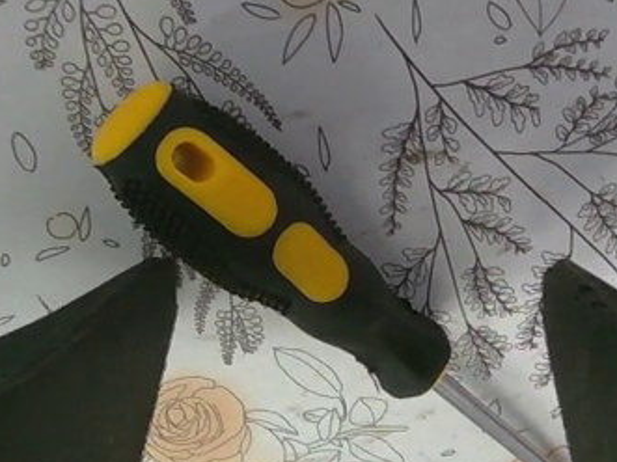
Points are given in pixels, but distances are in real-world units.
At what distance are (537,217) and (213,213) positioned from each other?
72 millimetres

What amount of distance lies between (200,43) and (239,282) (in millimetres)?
43

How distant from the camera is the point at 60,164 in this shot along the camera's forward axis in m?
0.140

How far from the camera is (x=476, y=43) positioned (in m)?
0.134

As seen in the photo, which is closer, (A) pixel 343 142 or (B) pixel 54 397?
(B) pixel 54 397

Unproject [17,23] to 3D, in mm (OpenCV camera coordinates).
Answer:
(-50, -36, 128)

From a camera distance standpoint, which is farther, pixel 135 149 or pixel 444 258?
pixel 444 258

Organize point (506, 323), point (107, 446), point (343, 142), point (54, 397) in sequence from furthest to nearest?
point (506, 323) > point (343, 142) > point (107, 446) > point (54, 397)

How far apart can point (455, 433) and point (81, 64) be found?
0.121 meters

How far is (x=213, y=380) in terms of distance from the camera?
167mm

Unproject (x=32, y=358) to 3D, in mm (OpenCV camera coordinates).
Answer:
(-35, 16, 98)

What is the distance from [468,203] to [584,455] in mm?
54

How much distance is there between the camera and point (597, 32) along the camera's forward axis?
13.4 centimetres

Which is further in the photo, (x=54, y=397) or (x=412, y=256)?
(x=412, y=256)

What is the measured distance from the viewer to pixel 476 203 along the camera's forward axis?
5.89 inches

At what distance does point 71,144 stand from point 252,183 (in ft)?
0.130

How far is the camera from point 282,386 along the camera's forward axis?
0.553 ft

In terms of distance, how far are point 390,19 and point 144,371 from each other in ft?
0.258

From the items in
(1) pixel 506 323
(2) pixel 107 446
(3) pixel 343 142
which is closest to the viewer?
(2) pixel 107 446

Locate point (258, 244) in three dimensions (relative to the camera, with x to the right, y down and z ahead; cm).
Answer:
(-0.8, 0.2, 12.4)

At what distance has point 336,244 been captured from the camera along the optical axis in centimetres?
13.3

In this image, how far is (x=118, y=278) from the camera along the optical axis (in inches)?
5.33

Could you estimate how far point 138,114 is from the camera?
11.7 cm
